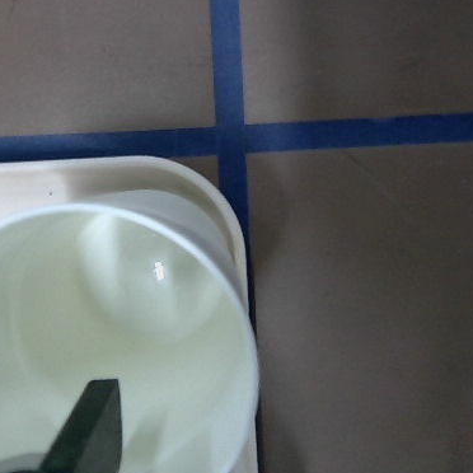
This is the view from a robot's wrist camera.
<question>The cup at (x=111, y=285), left of the hand or right of it?
[A] right
[B] left</question>
<answer>[B] left</answer>
<question>How far is the cup at (x=111, y=285) from where the picture was taken?
[A] 14.1 inches
[B] 24.0 inches
[C] 4.9 inches
[D] 8.3 inches</question>
<answer>[D] 8.3 inches</answer>
<question>According to the camera on the gripper, do we move up or down to point at the cup at (x=111, y=285)?
[A] up
[B] down</question>
<answer>[A] up</answer>
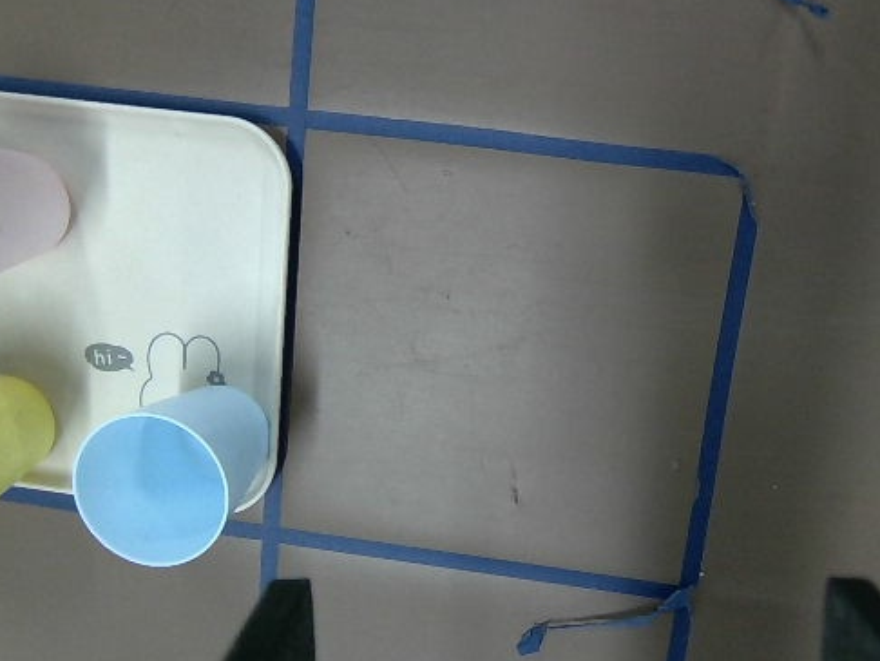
<question>The cup at (x=167, y=469), left of the hand or right of it?
[A] left
[B] right</question>
<answer>[A] left</answer>
<question>How far is the cup at (x=167, y=469) from where the picture was taken?
[A] 36.9 inches
[B] 18.0 inches</question>
<answer>[B] 18.0 inches</answer>
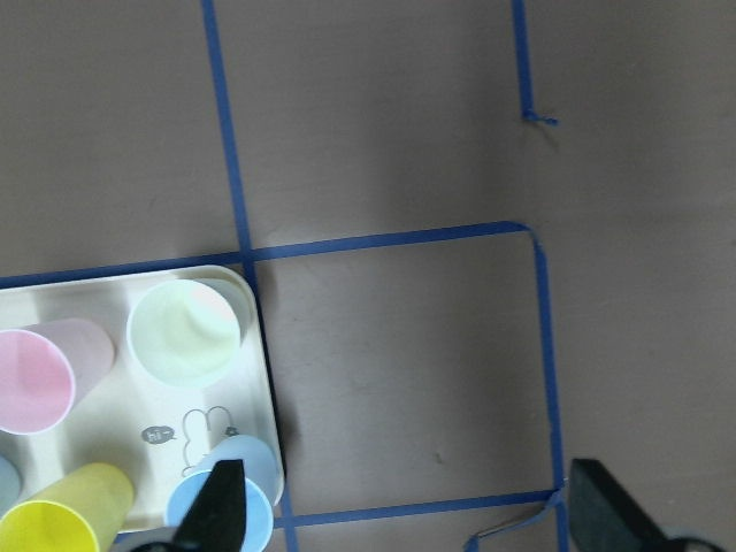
<question>The cup at (x=35, y=385), left of the hand or right of it?
[A] right
[B] left</question>
<answer>[B] left</answer>
<question>How far is the cup at (x=35, y=385) from where the picture was taken?
[A] 8.3 inches
[B] 2.2 inches
[C] 4.2 inches
[D] 16.4 inches</question>
<answer>[D] 16.4 inches</answer>
